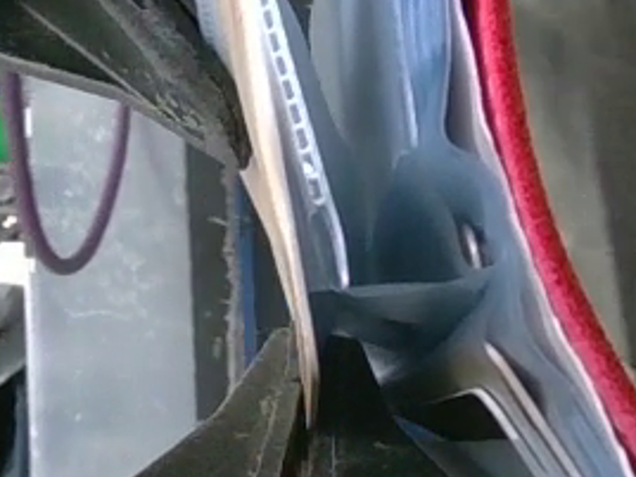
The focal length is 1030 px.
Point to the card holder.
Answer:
(520, 138)

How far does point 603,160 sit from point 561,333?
0.266 feet

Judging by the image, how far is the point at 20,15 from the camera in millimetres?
178

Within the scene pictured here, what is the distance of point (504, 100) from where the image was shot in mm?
119

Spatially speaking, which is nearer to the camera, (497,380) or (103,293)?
(497,380)

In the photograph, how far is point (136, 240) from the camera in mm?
483

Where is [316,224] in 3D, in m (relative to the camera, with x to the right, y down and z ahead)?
(0.000, -0.002, 0.122)

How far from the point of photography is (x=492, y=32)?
0.393 ft

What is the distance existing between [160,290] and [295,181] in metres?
0.334

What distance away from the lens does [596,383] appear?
0.364 ft

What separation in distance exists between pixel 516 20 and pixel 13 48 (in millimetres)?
100

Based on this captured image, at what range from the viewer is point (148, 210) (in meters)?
0.464

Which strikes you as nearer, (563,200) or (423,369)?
(423,369)

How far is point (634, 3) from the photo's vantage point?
0.178 meters

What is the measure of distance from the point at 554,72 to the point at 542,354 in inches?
3.87

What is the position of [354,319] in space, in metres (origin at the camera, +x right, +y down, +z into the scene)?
(0.004, 0.010, 0.122)

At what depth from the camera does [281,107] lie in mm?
121
